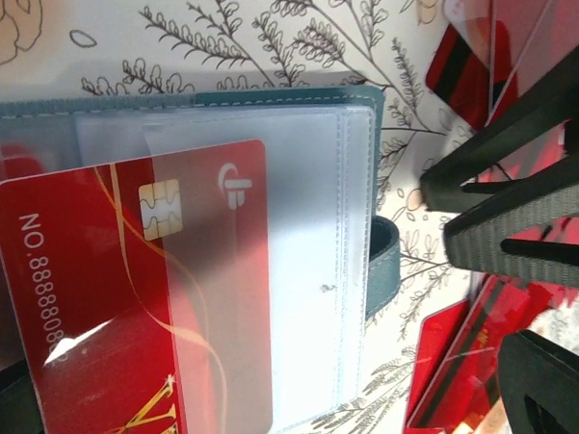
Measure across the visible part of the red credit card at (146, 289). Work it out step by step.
True size: about 5.2 cm
Edge pixels: (11, 293), (268, 286)
Size in the image = sqrt((268 - 11)^2 + (293 - 286)^2) = 257 px
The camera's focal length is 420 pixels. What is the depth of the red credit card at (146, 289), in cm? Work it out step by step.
Depth = focal length * true size / size in the image = 420 * 5.2 / 257 = 8.5 cm
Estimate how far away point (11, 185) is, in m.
0.065
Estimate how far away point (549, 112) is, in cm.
13.7
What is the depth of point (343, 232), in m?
0.109
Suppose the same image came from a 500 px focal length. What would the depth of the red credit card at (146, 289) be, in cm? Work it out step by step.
Depth = focal length * true size / size in the image = 500 * 5.2 / 257 = 10.1 cm
